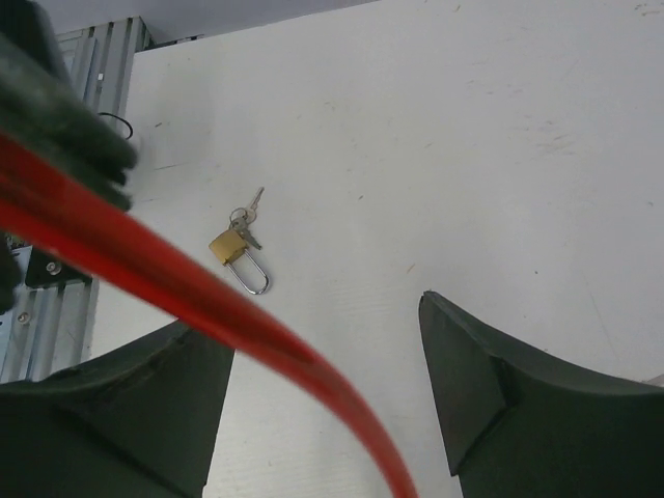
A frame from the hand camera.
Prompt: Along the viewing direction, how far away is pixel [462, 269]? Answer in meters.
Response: Approximately 0.353 m.

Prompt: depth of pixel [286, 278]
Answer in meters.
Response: Approximately 0.374 m.

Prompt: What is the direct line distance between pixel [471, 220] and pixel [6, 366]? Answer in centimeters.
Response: Approximately 46.1 cm.

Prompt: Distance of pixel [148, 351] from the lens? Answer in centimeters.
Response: Approximately 8.7 cm.

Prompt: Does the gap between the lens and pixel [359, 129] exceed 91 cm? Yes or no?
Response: No.

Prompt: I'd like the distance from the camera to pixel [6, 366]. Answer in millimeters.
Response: Approximately 382 mm.

